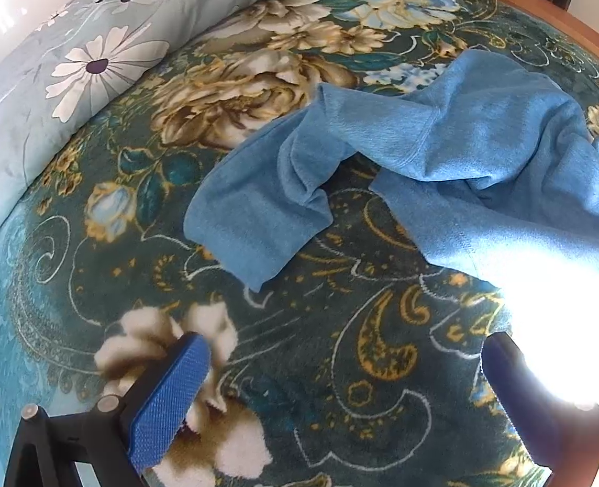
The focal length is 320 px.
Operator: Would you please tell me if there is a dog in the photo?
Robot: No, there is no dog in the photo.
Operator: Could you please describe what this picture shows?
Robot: A crumpled piece of blue clothing or fabric lies on a dark floral cover, with two gripper fingers reaching in at the bottom and a pale, flower-printed fabric at the upper left.
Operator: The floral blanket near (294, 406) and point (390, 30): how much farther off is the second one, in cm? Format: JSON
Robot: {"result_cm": 15.0}
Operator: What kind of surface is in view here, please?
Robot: It is a soft, dark green cover decorated with flowers and swirls, probably on a bed.
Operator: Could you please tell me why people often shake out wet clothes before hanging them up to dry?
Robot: Shaking them out helps to reduce wrinkles as they dry.
